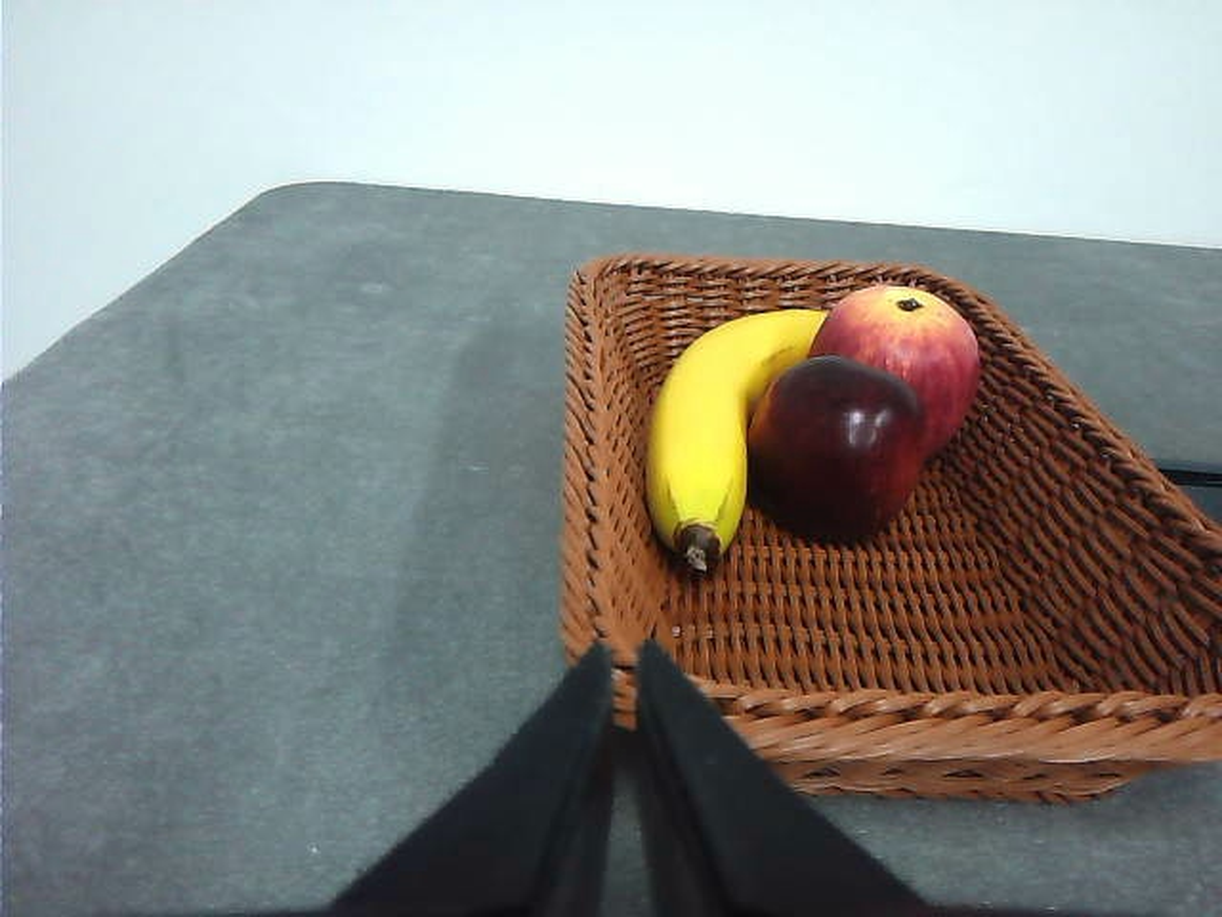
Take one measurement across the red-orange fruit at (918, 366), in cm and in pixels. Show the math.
Real size ≈ 6.8 cm
Edges: (844, 296), (966, 411)
Apparent size = sqrt((966 - 844)^2 + (411 - 296)^2) = 168 px
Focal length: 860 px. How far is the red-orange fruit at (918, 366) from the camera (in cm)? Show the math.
Depth = focal length * real size / apparent size = 860 * 6.8 / 168 = 34.8 cm
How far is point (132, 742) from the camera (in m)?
0.25
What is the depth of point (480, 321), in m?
0.50
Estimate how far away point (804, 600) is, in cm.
30.2
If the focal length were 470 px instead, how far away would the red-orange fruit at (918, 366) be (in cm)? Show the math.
Depth = focal length * real size / apparent size = 470 * 6.8 / 168 = 19.0 cm
